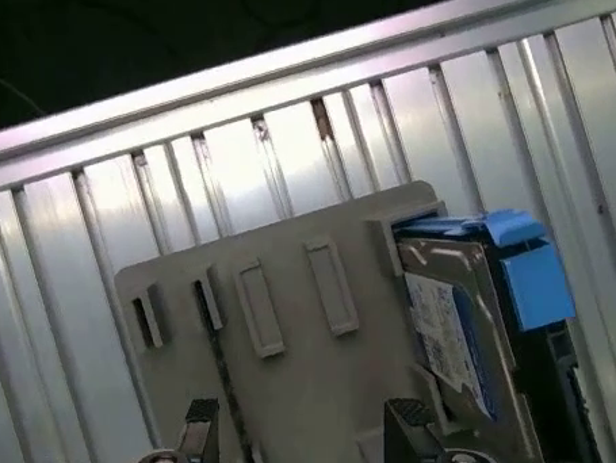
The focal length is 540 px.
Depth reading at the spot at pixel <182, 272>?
33.0 cm

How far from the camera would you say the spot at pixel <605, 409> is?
36.3 cm

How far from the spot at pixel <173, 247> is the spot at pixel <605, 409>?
29.8 cm

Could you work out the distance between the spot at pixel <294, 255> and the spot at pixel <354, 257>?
3.7 cm

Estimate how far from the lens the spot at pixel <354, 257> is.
33.8 cm

